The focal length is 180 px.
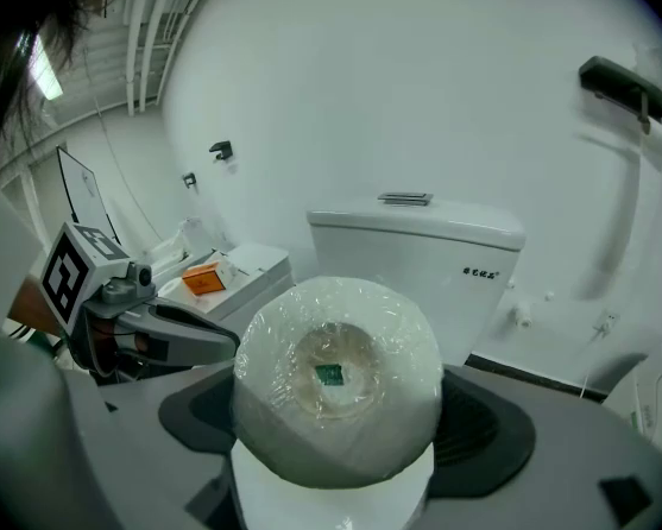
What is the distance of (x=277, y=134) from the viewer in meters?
0.740

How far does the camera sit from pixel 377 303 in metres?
0.075

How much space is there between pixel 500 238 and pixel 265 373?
0.264 metres

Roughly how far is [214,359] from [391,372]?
150mm

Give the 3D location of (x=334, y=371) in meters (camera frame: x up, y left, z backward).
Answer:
(-0.044, -0.001, -0.068)

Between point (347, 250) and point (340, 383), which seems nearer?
point (340, 383)

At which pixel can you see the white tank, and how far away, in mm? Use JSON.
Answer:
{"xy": [414, 251], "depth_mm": 245}

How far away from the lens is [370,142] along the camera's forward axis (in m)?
0.526

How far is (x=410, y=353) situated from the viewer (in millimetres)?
63

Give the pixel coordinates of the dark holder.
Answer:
(628, 88)

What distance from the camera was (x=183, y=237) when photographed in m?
1.231

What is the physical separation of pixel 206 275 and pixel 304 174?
58.2cm

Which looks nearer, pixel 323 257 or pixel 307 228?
pixel 323 257

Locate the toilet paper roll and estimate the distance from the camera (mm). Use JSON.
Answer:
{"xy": [338, 384], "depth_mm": 64}

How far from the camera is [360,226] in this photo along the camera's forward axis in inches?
10.95

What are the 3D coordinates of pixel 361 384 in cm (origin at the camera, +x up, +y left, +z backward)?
(-4.7, -1.2, -6.2)

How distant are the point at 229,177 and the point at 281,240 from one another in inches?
25.61

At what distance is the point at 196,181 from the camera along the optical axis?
161.3cm

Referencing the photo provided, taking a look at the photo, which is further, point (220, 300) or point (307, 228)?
point (307, 228)

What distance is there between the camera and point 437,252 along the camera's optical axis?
22.3cm
